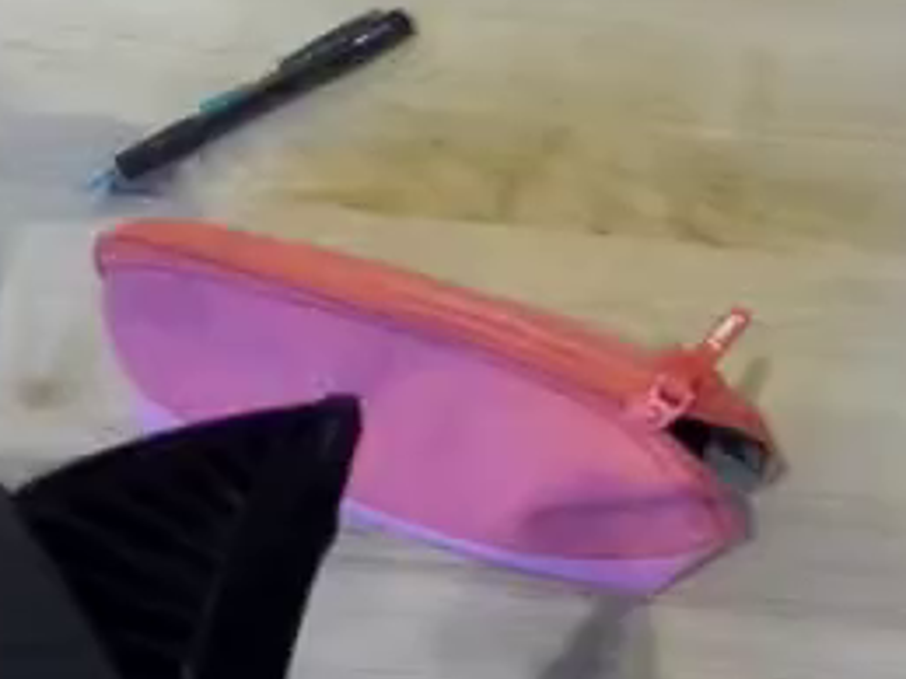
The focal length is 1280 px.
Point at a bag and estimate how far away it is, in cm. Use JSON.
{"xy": [568, 449], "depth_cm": 38.8}
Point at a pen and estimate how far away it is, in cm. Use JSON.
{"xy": [383, 29], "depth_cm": 51.5}
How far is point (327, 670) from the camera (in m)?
0.437
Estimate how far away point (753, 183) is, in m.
0.500
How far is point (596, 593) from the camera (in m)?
0.446
